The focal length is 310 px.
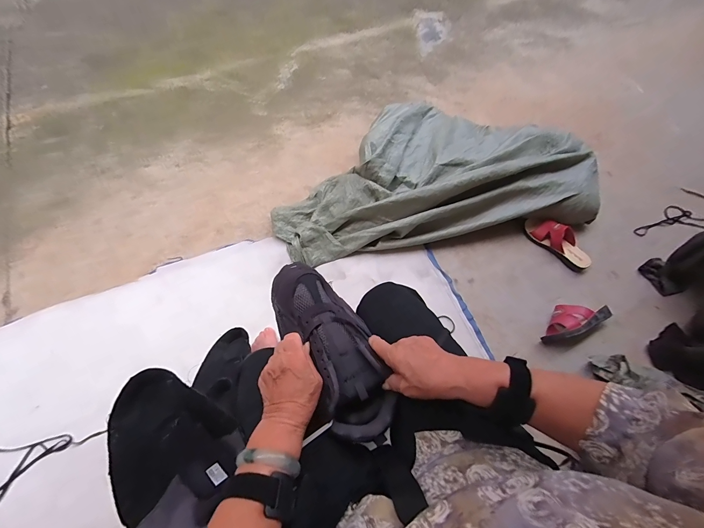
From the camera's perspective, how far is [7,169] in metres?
1.187

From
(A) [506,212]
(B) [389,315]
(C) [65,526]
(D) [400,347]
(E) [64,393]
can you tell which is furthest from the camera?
(A) [506,212]

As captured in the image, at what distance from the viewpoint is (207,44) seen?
6.030 feet

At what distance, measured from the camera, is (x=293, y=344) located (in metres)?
0.394

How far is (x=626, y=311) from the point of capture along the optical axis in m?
1.003

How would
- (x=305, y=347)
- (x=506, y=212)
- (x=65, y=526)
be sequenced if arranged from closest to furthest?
(x=305, y=347)
(x=65, y=526)
(x=506, y=212)

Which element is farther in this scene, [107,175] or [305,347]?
[107,175]

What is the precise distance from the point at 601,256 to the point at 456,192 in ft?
1.913

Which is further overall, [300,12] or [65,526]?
[300,12]

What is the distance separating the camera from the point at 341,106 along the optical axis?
145.7cm

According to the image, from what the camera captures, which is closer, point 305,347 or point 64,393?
point 305,347

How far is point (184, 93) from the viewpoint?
142.3 centimetres

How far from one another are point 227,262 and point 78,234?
1.739 ft

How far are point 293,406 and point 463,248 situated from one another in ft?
2.904

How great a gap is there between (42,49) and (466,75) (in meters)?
2.298

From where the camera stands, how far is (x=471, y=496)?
26.1cm

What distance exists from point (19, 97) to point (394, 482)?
2.129m

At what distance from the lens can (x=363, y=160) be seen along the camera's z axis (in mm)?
1033

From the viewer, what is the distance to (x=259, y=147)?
4.355 feet

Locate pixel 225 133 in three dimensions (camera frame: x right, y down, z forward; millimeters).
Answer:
(-545, -563, 1341)

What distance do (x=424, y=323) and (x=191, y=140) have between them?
1251mm

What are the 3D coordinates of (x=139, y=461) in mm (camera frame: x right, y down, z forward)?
(-286, 265, 418)

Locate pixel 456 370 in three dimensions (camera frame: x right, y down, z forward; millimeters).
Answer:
(116, 118, 342)
